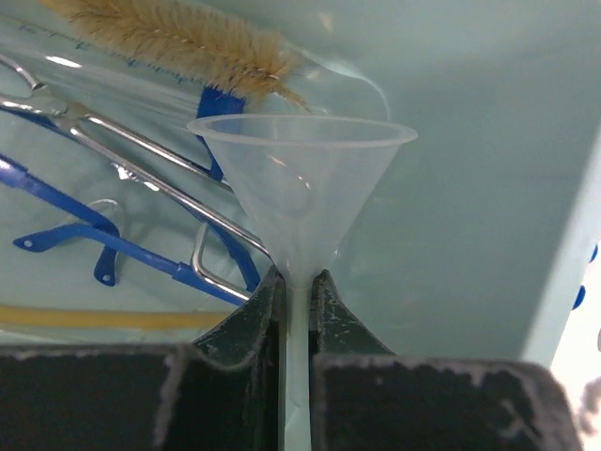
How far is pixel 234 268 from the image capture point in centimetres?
21.5

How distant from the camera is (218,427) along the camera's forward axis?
0.046 meters

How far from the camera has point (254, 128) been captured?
0.149m

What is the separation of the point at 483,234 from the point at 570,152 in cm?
3.1

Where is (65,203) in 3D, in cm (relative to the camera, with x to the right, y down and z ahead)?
(-9.2, -0.9, 16.3)

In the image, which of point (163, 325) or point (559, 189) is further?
point (163, 325)

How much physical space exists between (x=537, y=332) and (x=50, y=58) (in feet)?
0.688

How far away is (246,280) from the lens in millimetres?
215

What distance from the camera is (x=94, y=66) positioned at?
0.603 feet

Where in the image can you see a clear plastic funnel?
(300, 183)

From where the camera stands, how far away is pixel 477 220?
118 mm

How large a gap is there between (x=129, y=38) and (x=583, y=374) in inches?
13.71

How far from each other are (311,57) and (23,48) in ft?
0.400

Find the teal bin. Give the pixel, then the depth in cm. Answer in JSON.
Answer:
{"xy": [506, 141], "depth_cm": 11.2}

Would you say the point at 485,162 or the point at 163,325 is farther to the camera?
the point at 163,325

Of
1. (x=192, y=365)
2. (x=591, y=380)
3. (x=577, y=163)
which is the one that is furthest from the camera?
(x=591, y=380)

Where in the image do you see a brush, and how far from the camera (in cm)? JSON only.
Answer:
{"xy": [177, 38], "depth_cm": 15.5}

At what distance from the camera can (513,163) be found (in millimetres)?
109

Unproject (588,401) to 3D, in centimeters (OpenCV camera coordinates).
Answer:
(21.5, 13.2, 28.8)

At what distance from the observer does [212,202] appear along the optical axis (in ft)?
0.673
